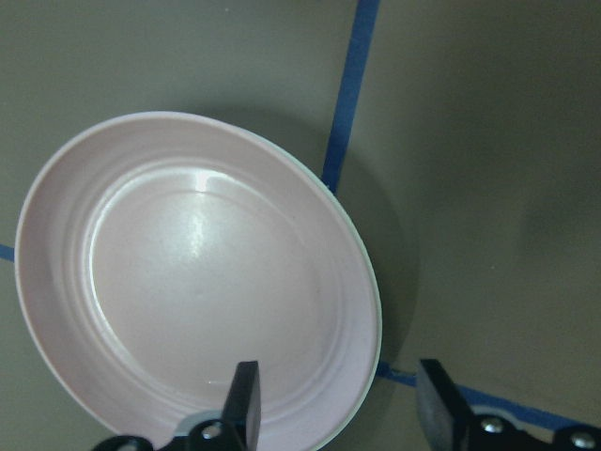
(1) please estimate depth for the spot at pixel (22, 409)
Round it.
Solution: 33 cm
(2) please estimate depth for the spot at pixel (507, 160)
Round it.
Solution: 20 cm
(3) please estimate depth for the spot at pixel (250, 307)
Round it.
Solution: 25 cm
